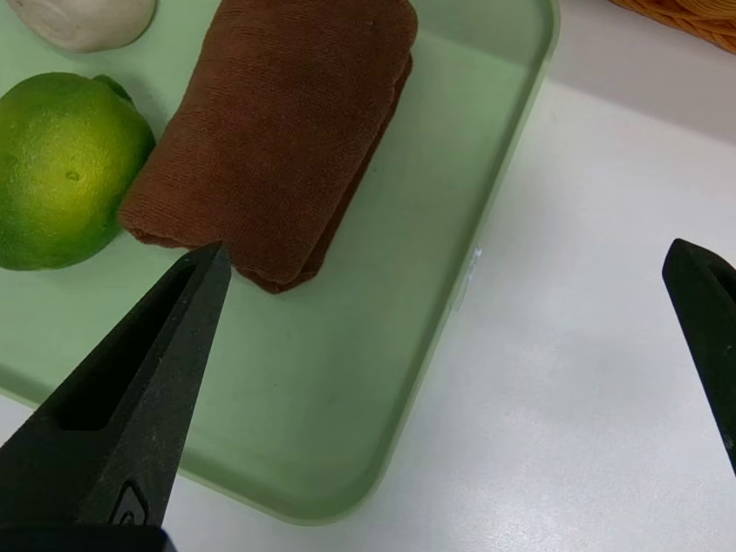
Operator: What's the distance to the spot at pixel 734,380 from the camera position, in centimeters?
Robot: 8.5
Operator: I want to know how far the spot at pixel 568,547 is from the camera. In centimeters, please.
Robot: 23.9
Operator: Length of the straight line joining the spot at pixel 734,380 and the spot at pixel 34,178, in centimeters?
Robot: 22.5
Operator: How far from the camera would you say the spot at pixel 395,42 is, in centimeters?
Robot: 22.6
